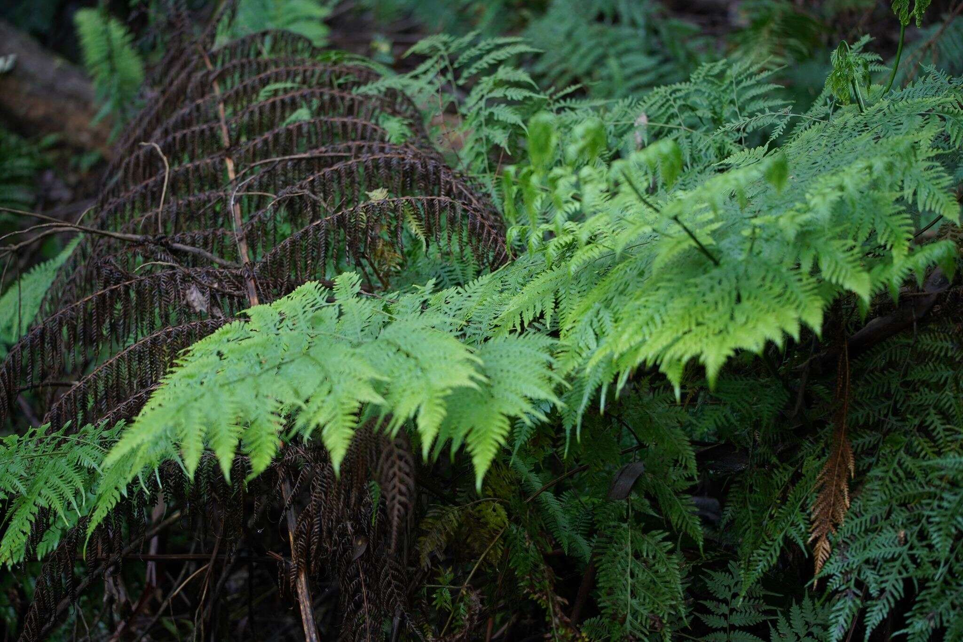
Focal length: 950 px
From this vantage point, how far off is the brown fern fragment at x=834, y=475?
0.942 m

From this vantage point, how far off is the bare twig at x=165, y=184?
1.325 m

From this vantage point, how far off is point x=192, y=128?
1.423 m

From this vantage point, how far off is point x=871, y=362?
0.987 m

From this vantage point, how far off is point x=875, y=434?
0.954 m

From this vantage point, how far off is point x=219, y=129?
1.453 m

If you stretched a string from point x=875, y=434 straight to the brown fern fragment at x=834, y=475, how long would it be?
0.062 m

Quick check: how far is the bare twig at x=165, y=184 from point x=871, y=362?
0.942 m

